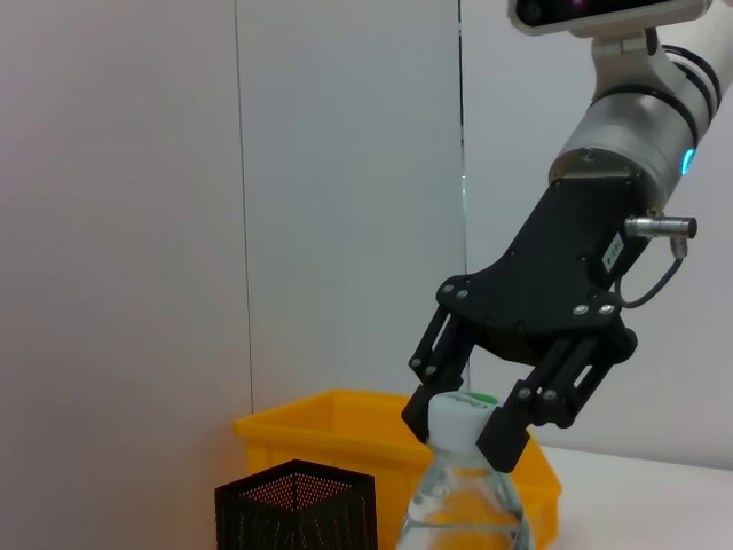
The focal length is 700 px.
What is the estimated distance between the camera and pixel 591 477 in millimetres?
759

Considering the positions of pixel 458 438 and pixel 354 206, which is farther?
pixel 354 206

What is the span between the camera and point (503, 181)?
0.910m

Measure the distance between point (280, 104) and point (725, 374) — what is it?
567 mm

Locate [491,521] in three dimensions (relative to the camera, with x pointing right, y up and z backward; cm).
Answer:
(5.1, -9.4, -27.1)

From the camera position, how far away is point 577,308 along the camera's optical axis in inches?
10.68

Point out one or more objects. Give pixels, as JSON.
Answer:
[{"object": "black square mesh pen holder", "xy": [296, 504]}]

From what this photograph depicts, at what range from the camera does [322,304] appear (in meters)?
0.690

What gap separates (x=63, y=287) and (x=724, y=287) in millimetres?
678

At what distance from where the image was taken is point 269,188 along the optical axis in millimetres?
627

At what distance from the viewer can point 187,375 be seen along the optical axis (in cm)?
54.7

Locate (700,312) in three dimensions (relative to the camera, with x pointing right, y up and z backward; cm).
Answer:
(38.5, -3.9, -79.5)

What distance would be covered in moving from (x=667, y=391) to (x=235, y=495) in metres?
0.590

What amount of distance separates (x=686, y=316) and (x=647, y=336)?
0.158ft

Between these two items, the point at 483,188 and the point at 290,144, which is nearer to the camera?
the point at 290,144

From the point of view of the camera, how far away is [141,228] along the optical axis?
1.678 feet

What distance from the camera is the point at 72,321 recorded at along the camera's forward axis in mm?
465

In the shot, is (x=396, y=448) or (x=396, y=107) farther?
(x=396, y=107)
